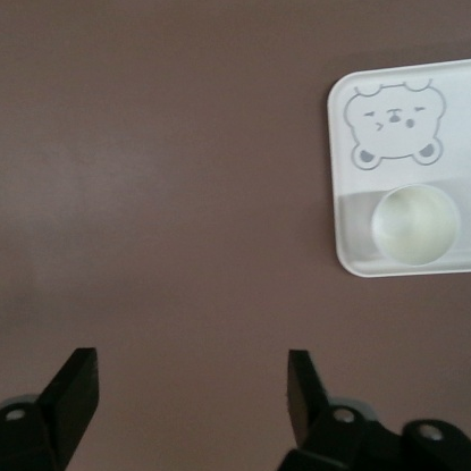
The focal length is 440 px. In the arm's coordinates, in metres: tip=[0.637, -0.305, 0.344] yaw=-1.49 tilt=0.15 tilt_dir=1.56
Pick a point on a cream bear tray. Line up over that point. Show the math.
Cream bear tray: at (456, 153)
Going straight down, the gripper lands at: (256, 246)
Gap right in the image ≈ 0.214 m
Gap up in the image ≈ 0.101 m
Image right, in the arm's axes = (cos(yaw), sin(yaw)) = (cos(-1.49), sin(-1.49)) = (0.081, -0.997)
Image up, in the arm's axes = (-sin(yaw), cos(yaw)) = (0.997, 0.081)
Move = gap right · image right + gap up · image up = 0.214 · (0.081, -0.997) + 0.101 · (0.997, 0.081) = (0.118, -0.205) m
New position = tip + move = (0.637, -0.305) + (0.118, -0.205) = (0.755, -0.510) m
Length of the move = √(0.118² + (-0.205)²) = 0.237 m
Lined up before moving (within 0.02 m)? 0.237 ≥ 0.02, so no
